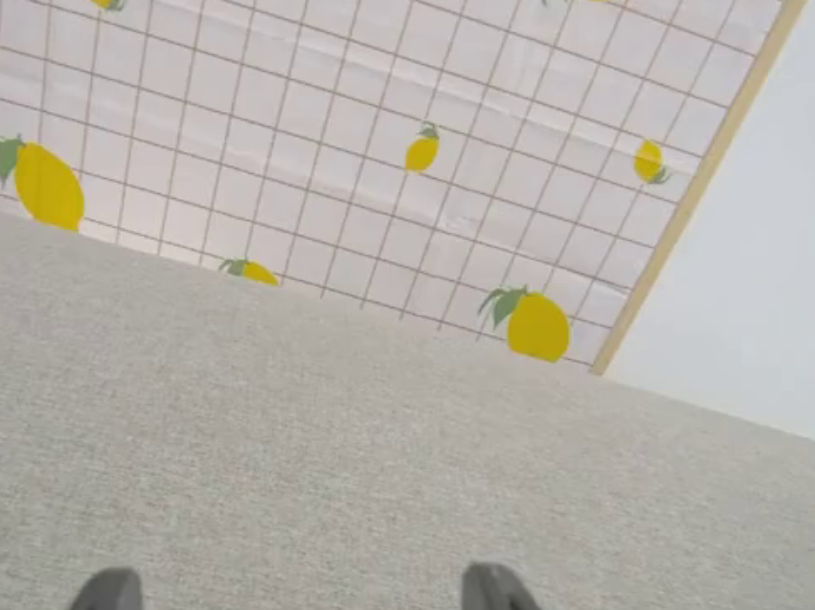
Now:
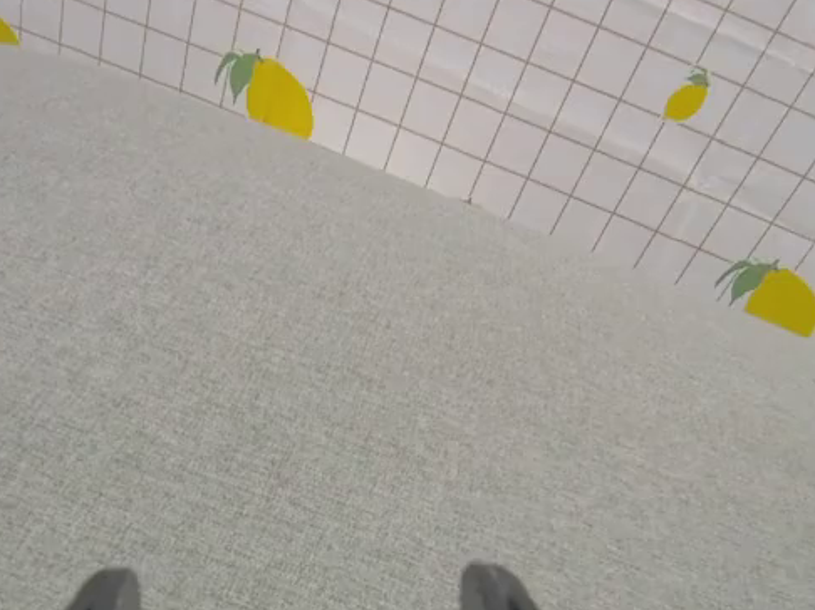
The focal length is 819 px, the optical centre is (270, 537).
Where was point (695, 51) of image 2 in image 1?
[421, 108]
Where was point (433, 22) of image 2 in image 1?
[183, 99]
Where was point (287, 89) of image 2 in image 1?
[54, 170]
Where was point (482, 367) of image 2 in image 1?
[208, 424]
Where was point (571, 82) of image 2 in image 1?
[318, 145]
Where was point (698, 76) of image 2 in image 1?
[428, 130]
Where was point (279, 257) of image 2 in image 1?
[6, 342]
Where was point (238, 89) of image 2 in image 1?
[6, 173]
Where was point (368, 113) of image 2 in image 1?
[136, 186]
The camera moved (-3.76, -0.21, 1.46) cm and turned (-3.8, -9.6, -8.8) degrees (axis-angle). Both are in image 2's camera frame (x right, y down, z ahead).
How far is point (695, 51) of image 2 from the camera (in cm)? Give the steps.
Same point in image 1: (421, 108)
Lens distortion: too large to triangulate
Depth ≈ 74.7 cm
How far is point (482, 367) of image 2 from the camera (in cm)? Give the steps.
Same point in image 1: (208, 424)
Lens distortion: small
Without the rotation = (208, 424) rotated by (3.8, 9.6, 8.8) degrees = (368, 370)
Disparity in x = 368 - 482 = -114 px
Pixels from centre = 368 - 270 = 98 px
Depth = (focal length · move right - pixels from centre · move ahead) / disparity = (819 · (-3.76) - 98 · 1.46) / (-114) = (-3079.44 - 143.08) / (-114) = -3222.52 / (-114) = 28.3 cm
